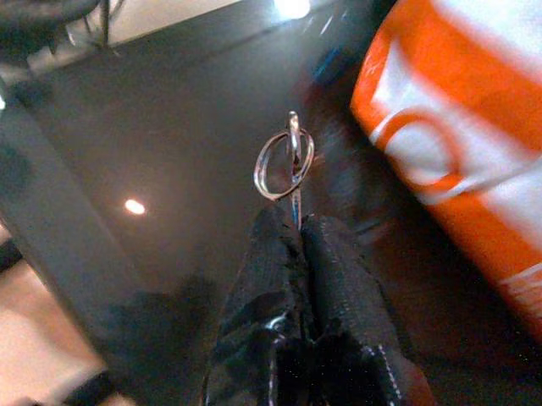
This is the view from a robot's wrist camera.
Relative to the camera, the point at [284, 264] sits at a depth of 66 millimeters.
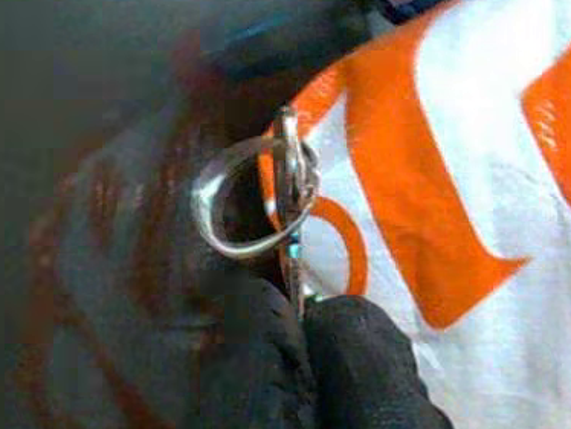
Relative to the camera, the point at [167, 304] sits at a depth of 233 millimeters.
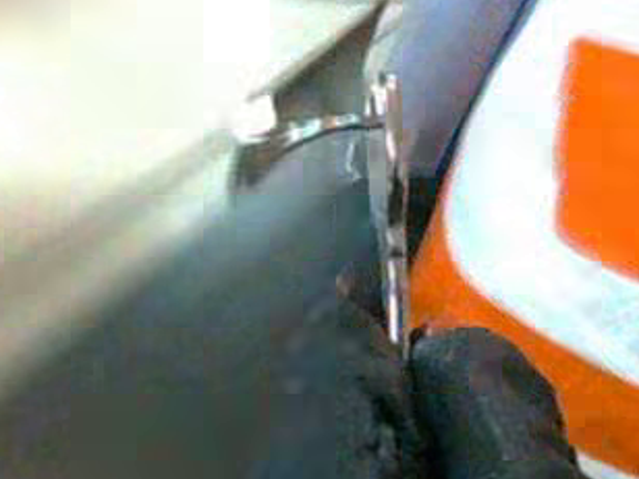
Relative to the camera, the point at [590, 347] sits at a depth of 235 millimeters.
